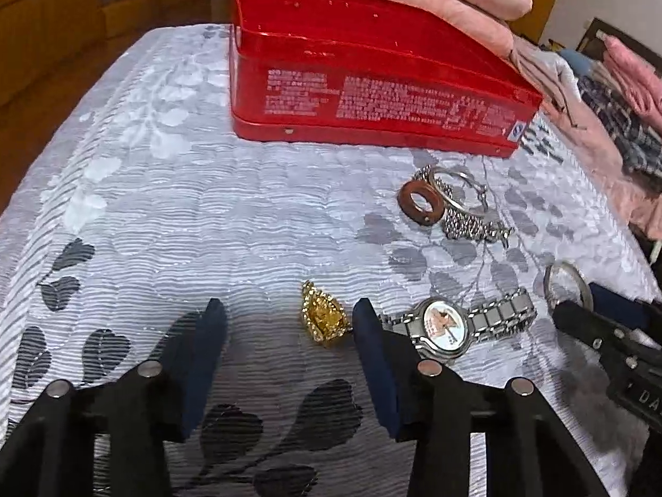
If a detector's box slid from the gold pendant onto the silver watch by mistake, did it slide right or left? Return JSON. Answer: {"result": "right"}
Which side of the silver watch is the gold pendant on, left or right? Return JSON. Answer: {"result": "left"}
